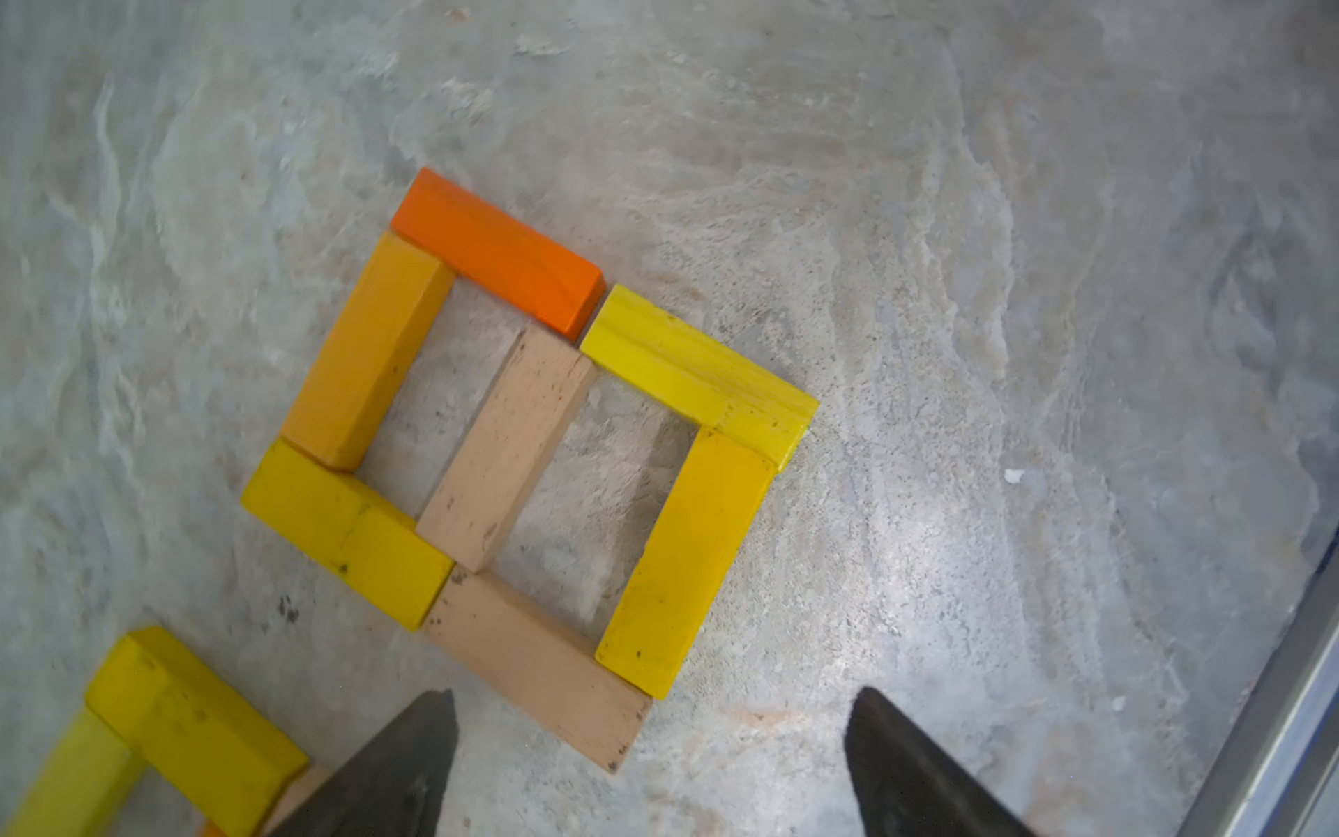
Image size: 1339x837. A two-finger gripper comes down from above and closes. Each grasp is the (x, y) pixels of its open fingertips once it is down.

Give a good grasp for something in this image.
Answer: [[461, 413], [568, 482]]

